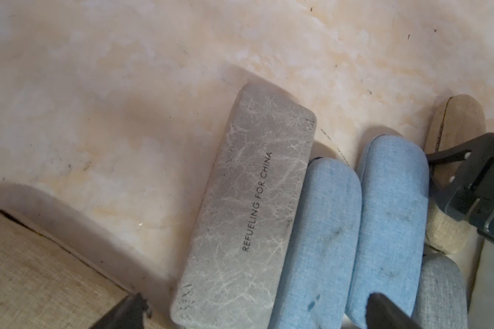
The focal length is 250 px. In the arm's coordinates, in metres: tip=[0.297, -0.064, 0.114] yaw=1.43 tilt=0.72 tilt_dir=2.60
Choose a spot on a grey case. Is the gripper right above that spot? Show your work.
Grey case: at (223, 302)
Where the gripper would land: (217, 272)
Offset right in the image ≈ 0.004 m
Offset up in the image ≈ -0.017 m
Image right, in the arm's axes = (cos(yaw), sin(yaw)) = (cos(1.43), sin(1.43)) = (0.140, 0.990)
Image up, in the arm's axes = (-sin(yaw), cos(yaw)) = (-0.990, 0.140)
Move = offset right × image right + offset up × image up = 0.004 × (0.140, 0.990) + (-0.017) × (-0.990, 0.140) = (0.017, 0.002) m
Goal = tip + move = (0.297, -0.064) + (0.017, 0.002) = (0.314, -0.062) m
Length of the move = √(0.017² + 0.002²) = 0.017 m
Lined up (within 0.02 m)? 0.017 < 0.02, so yes
